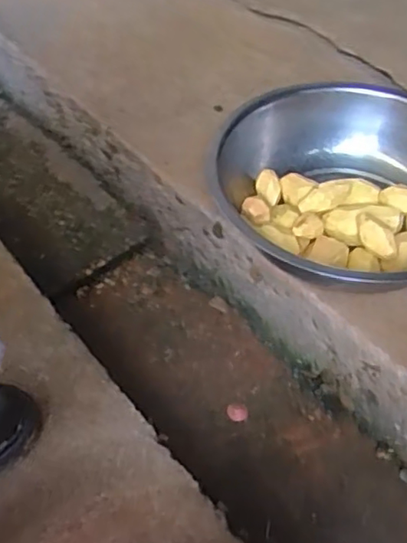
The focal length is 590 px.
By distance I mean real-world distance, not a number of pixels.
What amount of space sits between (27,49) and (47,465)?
782 millimetres

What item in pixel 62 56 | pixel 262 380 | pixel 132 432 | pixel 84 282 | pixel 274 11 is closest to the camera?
pixel 132 432

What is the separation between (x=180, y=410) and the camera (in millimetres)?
793

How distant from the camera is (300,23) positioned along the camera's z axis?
1220 millimetres

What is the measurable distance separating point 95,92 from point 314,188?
44.3 centimetres

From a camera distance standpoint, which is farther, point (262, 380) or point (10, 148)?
point (10, 148)

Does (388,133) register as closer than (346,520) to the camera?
No

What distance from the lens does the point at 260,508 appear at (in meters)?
0.71

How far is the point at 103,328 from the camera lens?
89.7cm

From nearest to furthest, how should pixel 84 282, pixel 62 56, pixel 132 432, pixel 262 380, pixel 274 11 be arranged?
pixel 132 432, pixel 262 380, pixel 84 282, pixel 62 56, pixel 274 11

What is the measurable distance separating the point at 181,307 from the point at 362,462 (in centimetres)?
35.8

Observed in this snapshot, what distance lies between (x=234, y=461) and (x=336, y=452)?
0.14 metres

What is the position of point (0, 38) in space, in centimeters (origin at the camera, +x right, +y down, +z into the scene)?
(-36.5, -42.1, 114.3)

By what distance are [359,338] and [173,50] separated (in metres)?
0.71

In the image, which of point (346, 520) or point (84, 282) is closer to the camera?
point (346, 520)

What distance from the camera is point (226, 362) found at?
0.85 metres

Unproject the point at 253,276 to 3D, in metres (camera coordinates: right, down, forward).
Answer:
(0.071, 0.008, 0.831)

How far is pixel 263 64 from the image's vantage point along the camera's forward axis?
109.3 cm

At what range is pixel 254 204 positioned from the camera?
0.78 m

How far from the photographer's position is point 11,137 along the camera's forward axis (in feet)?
3.89

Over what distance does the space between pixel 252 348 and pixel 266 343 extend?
23mm

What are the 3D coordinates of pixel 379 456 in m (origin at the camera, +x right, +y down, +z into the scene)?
(0.232, 0.245, 0.755)

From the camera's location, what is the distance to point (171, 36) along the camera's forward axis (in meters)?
1.18
